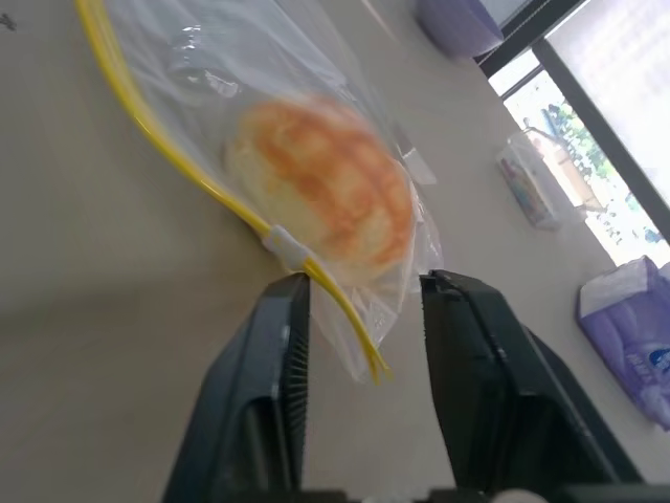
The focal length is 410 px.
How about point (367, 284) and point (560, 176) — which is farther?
point (560, 176)

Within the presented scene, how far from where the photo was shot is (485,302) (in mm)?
75

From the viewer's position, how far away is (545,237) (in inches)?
16.65

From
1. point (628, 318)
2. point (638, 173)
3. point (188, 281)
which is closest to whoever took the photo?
point (188, 281)

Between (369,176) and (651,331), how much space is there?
12.47 inches

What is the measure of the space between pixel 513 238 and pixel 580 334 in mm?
101

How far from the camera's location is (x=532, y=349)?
6.5 centimetres

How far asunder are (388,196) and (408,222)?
0.045ft

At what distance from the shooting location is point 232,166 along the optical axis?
0.469ft

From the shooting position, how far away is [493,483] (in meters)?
0.066

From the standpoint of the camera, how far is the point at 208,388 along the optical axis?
0.063m

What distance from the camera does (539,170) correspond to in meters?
0.445

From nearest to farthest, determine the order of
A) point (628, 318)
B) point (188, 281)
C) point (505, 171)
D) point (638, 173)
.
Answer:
point (188, 281), point (628, 318), point (505, 171), point (638, 173)

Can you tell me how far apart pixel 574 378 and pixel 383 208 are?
0.088 meters

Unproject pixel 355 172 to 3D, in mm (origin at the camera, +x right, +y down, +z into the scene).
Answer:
(9, -28, 141)

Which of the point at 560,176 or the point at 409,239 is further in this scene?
the point at 560,176

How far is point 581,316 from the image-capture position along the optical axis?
1.177 feet

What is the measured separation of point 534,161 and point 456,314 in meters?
0.432

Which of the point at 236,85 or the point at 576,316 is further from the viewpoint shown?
the point at 576,316

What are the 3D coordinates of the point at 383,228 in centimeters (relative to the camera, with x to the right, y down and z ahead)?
(1.8, -0.8, 14.2)

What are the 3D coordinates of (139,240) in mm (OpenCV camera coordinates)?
(-60, -4, 128)

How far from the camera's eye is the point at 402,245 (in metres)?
0.148

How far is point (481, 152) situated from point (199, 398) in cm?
42.1
